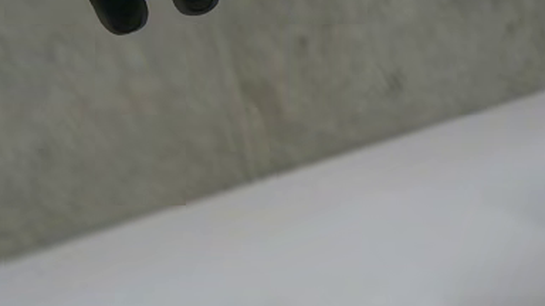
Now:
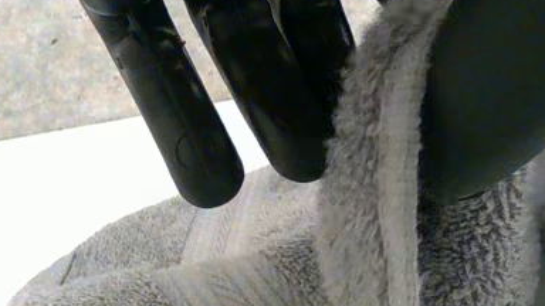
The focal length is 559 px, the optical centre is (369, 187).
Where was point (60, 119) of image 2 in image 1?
[59, 233]
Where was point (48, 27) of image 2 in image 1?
[35, 139]
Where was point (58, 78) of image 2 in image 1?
[51, 190]
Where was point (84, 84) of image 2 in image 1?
[79, 193]
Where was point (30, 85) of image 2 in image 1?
[22, 202]
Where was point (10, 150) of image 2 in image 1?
[8, 276]
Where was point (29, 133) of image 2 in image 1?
[29, 252]
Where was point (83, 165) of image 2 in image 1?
[87, 288]
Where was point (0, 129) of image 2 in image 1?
out of view
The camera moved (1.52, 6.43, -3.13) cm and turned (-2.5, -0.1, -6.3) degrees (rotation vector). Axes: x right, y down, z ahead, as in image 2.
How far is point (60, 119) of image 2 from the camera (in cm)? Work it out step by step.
Same point in image 1: (59, 233)
Lens distortion: small
Without the rotation = (59, 233) rotated by (2.5, 0.1, 6.3) degrees = (59, 174)
Parallax in y = 174 - 119 = 55 px
Pixels from centre = 174 - 187 = -13 px
Depth = (focal length * move down - pixels from centre * move ahead) / parallax = (559 * 6.43 - (-13) * (-3.13)) / 55 = (3594.37 - 40.69) / 55 = 3553.68 / 55 = 64.6 cm
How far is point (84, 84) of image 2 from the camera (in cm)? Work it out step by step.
Same point in image 1: (79, 193)
Lens distortion: small
Without the rotation = (79, 193) rotated by (2.5, 0.1, 6.3) degrees = (82, 137)
Parallax in y = 137 - 84 = 53 px
Pixels from centre = 137 - 187 = -50 px
Depth = (focal length * move down - pixels from centre * move ahead) / parallax = (559 * 6.43 - (-50) * (-3.13)) / 53 = (3594.37 - 156.5) / 53 = 3437.87 / 53 = 64.9 cm
